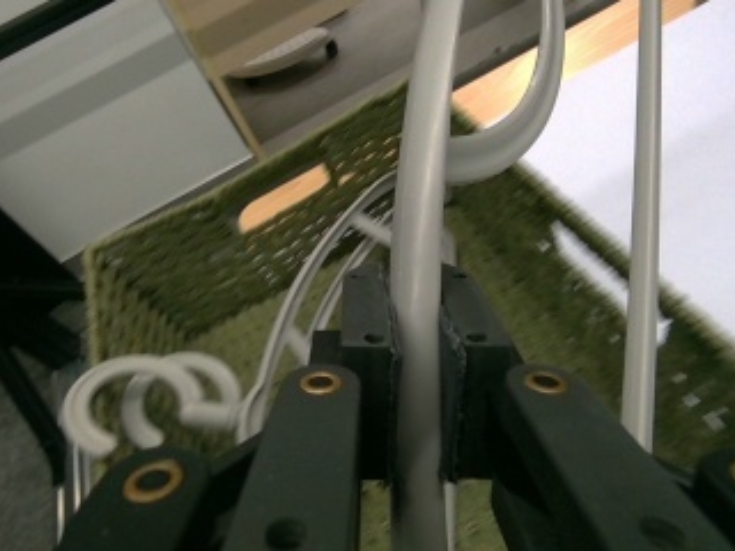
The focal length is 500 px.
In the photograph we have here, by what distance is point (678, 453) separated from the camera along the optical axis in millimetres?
263

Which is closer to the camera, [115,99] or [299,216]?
[299,216]

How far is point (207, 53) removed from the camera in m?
1.29

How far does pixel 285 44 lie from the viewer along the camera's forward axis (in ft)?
5.83

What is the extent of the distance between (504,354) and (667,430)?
0.769 ft

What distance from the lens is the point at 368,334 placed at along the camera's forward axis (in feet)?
0.27

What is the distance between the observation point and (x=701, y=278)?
32.2 centimetres

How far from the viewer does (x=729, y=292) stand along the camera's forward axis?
1.024 feet

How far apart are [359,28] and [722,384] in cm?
202.5

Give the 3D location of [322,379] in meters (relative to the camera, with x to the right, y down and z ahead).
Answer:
(-0.007, 0.016, 0.075)

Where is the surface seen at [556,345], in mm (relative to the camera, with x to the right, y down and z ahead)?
(119, 44, 317)

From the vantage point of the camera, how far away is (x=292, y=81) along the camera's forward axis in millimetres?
1840

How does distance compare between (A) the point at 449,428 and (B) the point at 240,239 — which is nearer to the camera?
(A) the point at 449,428

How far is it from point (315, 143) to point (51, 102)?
1.12 meters

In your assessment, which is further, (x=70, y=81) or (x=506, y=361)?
(x=70, y=81)

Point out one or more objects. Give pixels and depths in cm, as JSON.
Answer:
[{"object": "basket wall", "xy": [200, 260], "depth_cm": 36.6}]

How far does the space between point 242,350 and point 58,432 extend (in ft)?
3.28

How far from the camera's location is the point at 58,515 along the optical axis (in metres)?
1.01
